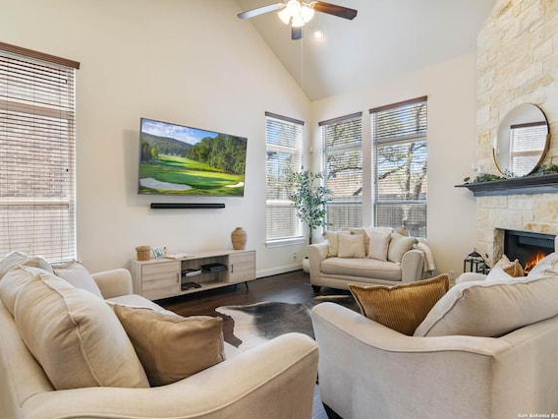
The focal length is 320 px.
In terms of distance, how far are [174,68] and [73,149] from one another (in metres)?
1.62

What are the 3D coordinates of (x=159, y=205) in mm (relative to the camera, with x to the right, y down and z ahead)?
(-1492, -54, 4033)

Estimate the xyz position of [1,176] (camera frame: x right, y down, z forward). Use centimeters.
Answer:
(-261, -31, 308)

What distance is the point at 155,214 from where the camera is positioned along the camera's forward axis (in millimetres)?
4058

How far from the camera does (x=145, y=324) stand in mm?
1066

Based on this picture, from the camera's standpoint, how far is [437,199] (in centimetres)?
434

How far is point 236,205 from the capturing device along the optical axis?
4868 millimetres

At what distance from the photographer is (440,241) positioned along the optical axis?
4.32 m

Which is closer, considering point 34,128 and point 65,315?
point 65,315

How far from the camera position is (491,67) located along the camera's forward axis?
11.8 feet

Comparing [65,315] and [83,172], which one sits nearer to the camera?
[65,315]

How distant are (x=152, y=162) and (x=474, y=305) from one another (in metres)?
3.57

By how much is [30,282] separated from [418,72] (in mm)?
4920

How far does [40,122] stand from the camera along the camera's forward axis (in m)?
3.28

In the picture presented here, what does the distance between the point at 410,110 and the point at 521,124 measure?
1666mm

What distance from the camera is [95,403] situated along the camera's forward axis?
0.79 m

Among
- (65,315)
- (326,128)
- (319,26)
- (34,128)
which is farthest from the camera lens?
(326,128)

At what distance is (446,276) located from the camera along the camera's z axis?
1.56m

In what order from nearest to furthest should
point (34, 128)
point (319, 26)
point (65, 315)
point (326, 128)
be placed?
point (65, 315)
point (34, 128)
point (319, 26)
point (326, 128)

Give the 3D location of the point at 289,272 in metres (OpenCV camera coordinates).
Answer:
(0.18, 1.10, 5.49)

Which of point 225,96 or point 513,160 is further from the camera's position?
point 225,96

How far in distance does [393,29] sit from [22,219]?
4857 mm

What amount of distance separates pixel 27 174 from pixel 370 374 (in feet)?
11.7
